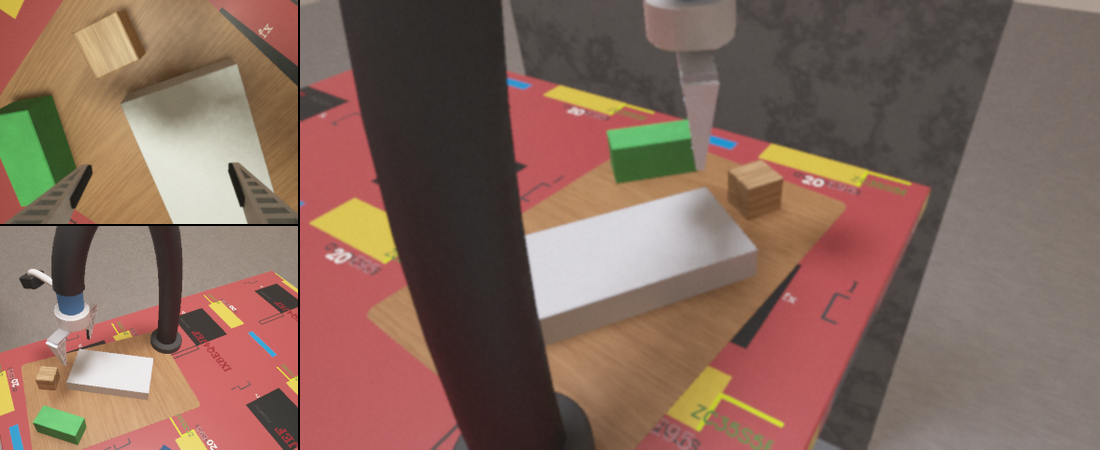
**Question:** Determine the distance from the spot at (189, 198) to the block @ (109, 43).
A. 2.5 cm
B. 4.7 cm
C. 16.5 cm
D. 8.8 cm
**Answer:** C

**Question:** Determine the distance from the spot at (101, 99) to the spot at (177, 96).
A. 8.4 cm
B. 2.4 cm
C. 15.9 cm
D. 4.5 cm
**Answer:** A

**Question:** Determine the distance from the box @ (199, 152) to the spot at (30, 78).
A. 18.2 cm
B. 2.8 cm
C. 5.2 cm
D. 9.7 cm
**Answer:** A

**Question:** Determine the distance from the spot at (154, 191) to the spot at (208, 171).
A. 15.7 cm
B. 8.1 cm
**Answer:** B

**Question:** how much further back is the box @ (199, 152) compared to the block @ (109, 43)
A. 5.9 cm
B. 3.4 cm
**Answer:** B

**Question:** From the camera, how far is the spot at (177, 96)?
A. 34.1 cm
B. 22.3 cm
**Answer:** B

